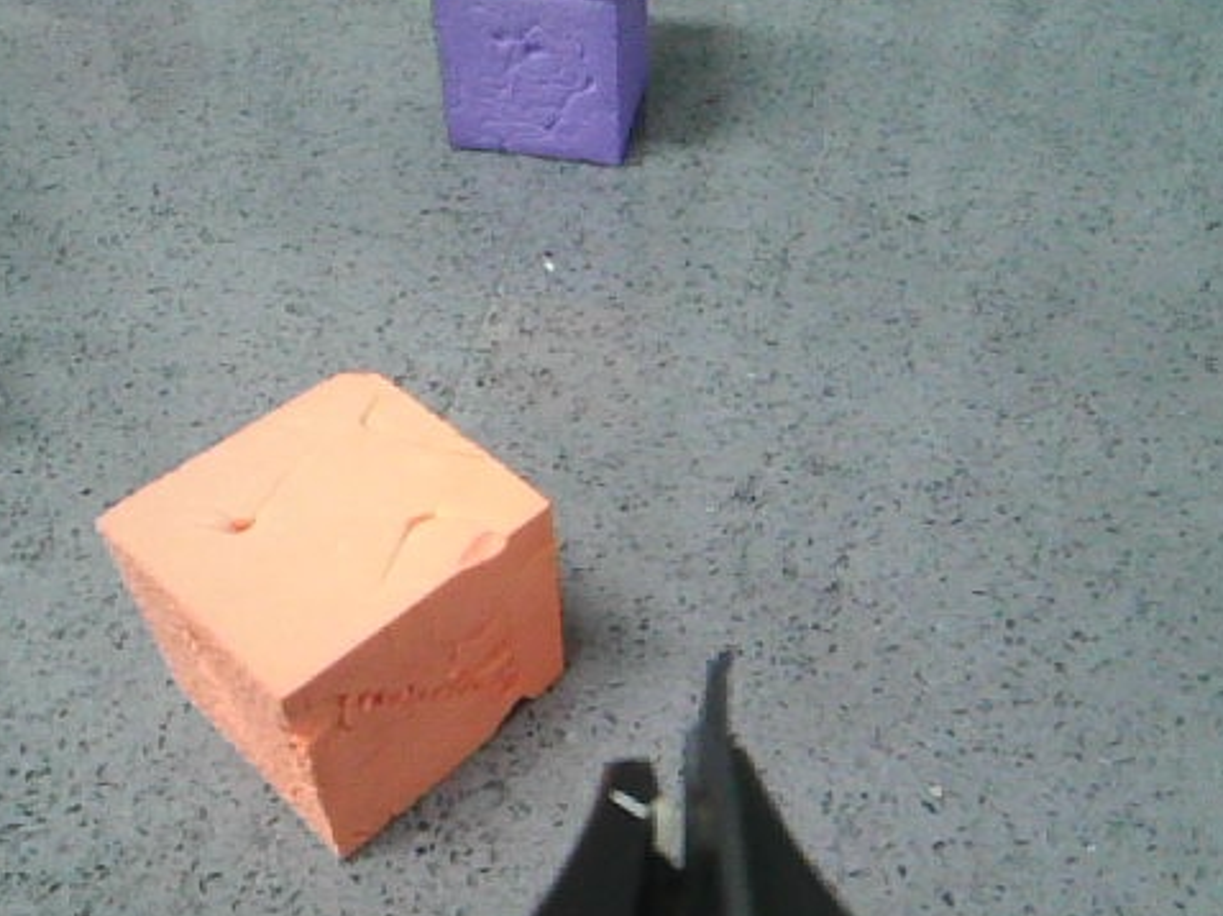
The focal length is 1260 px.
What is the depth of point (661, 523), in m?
0.318
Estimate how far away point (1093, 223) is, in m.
0.405
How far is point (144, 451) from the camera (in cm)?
33.4
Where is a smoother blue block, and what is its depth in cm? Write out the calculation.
Location: (543, 62)
Opposite edges: (441, 63), (646, 74)
Apparent span = √((646 − 441)² + (74 − 63)²) = 205 px
Real span ≈ 6.7 cm
Distance = focal length × real span / apparent span = 1260 × 6.7 / 205 = 41.2 cm
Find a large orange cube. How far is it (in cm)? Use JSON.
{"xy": [339, 574], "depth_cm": 23.1}
